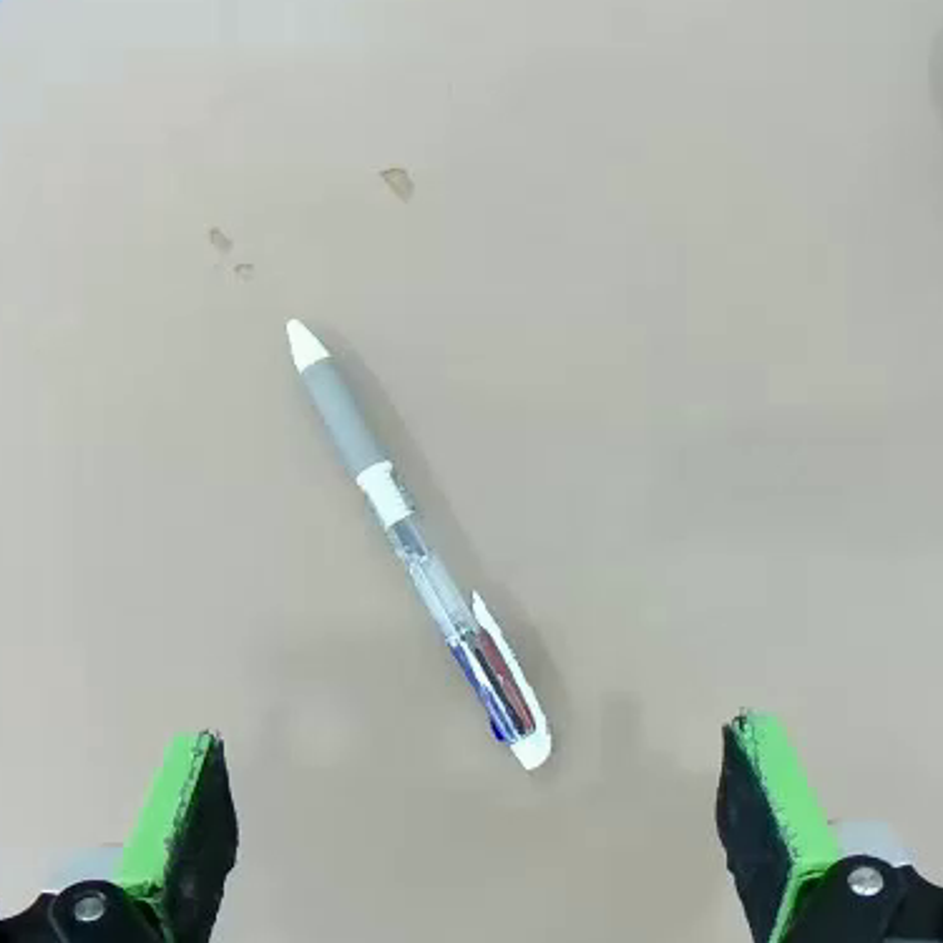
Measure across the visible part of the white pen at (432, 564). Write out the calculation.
True size ≈ 13.9 cm
Edge pixels: (295, 320), (542, 761)
Apparent size = √((542 − 295)² + (761 − 320)²) = 505 px
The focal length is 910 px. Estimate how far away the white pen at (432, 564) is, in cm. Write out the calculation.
Distance from the camera = focal length × true size ÷ apparent size = 910 × 13.9 ÷ 505 = 25.0 cm
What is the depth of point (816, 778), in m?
0.227
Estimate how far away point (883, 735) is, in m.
0.225
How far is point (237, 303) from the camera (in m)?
0.265
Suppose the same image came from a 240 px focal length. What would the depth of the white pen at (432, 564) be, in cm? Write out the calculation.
Distance from the camera = focal length × true size ÷ apparent size = 240 × 13.9 ÷ 505 = 6.6 cm
